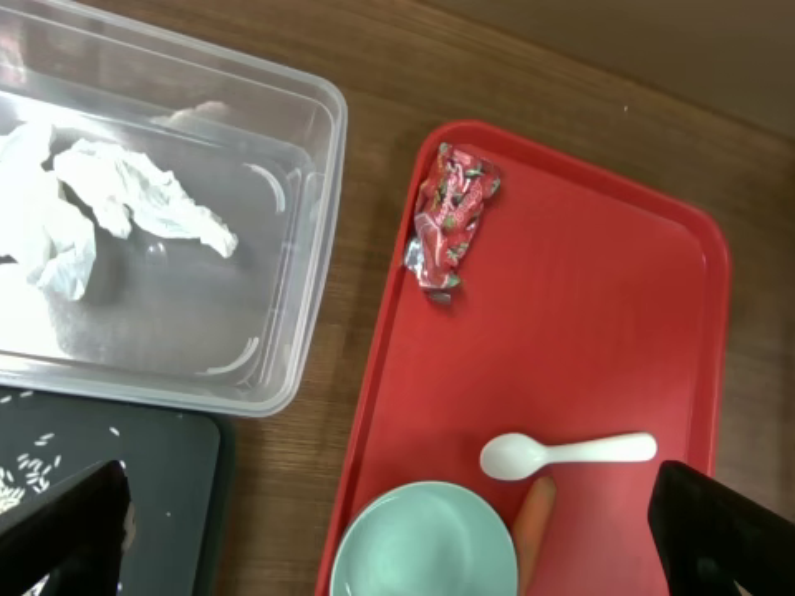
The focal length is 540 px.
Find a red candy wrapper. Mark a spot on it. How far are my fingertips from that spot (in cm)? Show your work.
Where the fingertips would meet: at (389, 489), depth ≈ 9.5 cm
Red candy wrapper: at (462, 181), depth ≈ 40.5 cm
Forward = object depth − fingertip depth = 40.5 − 9.5 = 31.0 cm
Right of the fingertips ≈ 5.2 cm
Down from the fingertips ≈ -12.2 cm
Total distance = √(forward² + right² + down²) = √(31.0² + 5.2² + (-12.2)²) = 33.7 cm
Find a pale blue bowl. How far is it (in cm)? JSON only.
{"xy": [424, 547], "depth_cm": 35.4}
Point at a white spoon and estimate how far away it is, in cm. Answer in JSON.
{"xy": [514, 456], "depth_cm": 38.6}
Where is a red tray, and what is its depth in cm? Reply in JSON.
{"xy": [568, 353], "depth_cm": 42.7}
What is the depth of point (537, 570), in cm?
39.1
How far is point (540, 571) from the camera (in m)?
0.39
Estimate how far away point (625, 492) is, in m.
0.42
